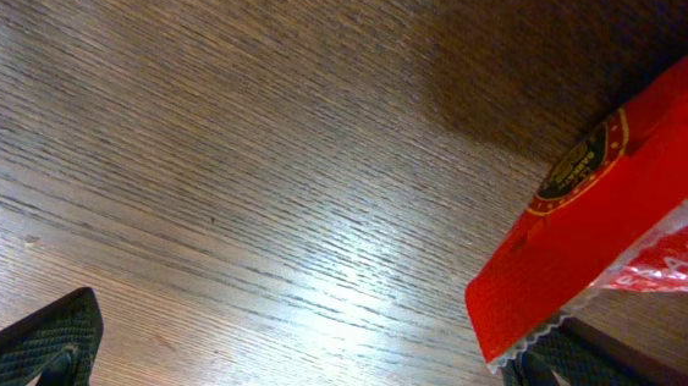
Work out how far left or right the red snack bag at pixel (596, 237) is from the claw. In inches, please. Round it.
About 2 in right, I think.
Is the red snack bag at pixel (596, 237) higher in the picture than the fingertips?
Yes.
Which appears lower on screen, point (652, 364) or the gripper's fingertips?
Point (652, 364) is lower in the picture.
